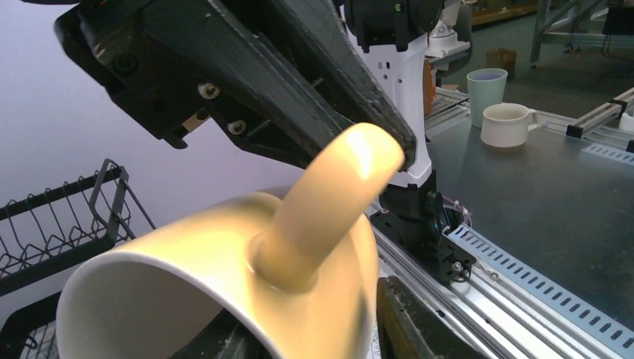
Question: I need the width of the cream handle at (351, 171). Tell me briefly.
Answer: Width-wise, the cream handle at (351, 171) comes in at 1.3 centimetres.

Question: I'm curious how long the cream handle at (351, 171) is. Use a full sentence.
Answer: The object referred to as the cream handle at (351, 171) is roughly 3.9 centimetres long.

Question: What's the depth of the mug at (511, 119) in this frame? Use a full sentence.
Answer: The distance between the lens and the mug at (511, 119) is 73.2 centimetres.

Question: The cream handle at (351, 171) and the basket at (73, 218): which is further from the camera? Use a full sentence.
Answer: Comparing how far the cream handle at (351, 171) and the basket at (73, 218) are from the camera, the farther is the basket.

